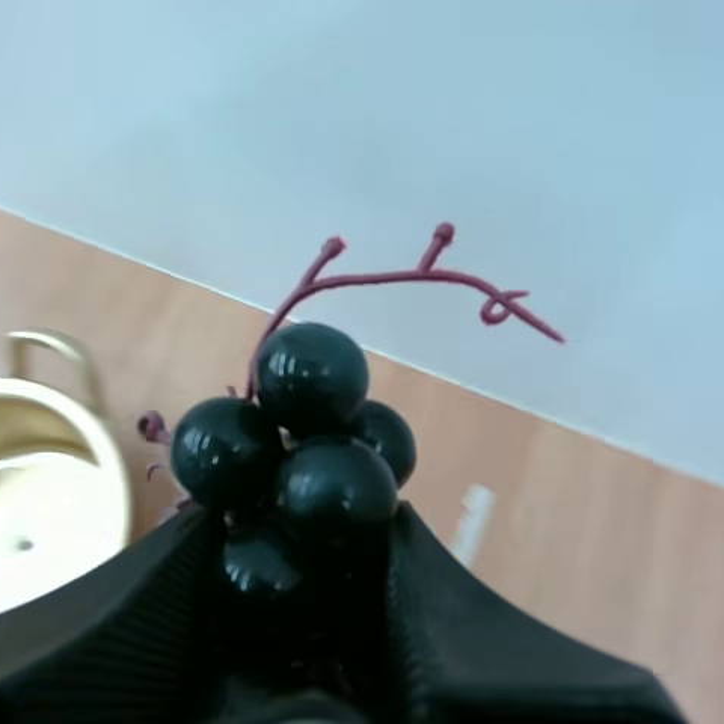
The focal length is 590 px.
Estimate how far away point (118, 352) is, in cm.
39.9
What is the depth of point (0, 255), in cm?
43.5
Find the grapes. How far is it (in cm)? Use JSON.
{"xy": [311, 392], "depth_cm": 10.5}
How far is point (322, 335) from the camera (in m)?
0.108
